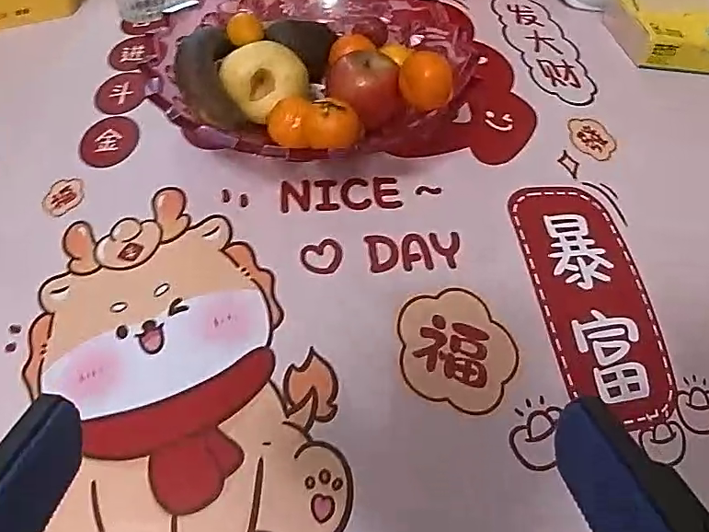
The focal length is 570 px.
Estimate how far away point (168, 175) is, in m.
0.438
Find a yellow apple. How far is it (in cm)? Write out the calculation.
Pixel: (261, 79)
Edge pixels: (231, 101), (294, 54)
Apparent size = √((294 − 231)² + (101 − 54)²) = 79 px
True size ≈ 6.2 cm
Depth = focal length × true size / apparent size = 570 × 6.2 / 79 = 44.7 cm
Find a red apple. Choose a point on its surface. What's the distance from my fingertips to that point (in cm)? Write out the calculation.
Where the fingertips would meet: pixel (311, 388), depth ≈ 13.1 cm
Red apple: pixel (365, 83), depth ≈ 41.8 cm
Ahead = object depth − fingertip depth = 41.8 − 13.1 = 28.7 cm
Right of the fingertips ≈ 4.1 cm
Down from the fingertips ≈ -15.4 cm
Straight-line distance = √(ahead² + right² + down²) = √(28.7² + 4.1² + (-15.4)²) = 32.8 cm
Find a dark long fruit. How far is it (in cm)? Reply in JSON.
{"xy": [197, 75], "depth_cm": 41.9}
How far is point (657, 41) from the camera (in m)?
0.520
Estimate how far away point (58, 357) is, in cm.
34.2
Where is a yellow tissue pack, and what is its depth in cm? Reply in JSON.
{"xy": [669, 28], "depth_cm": 52.3}
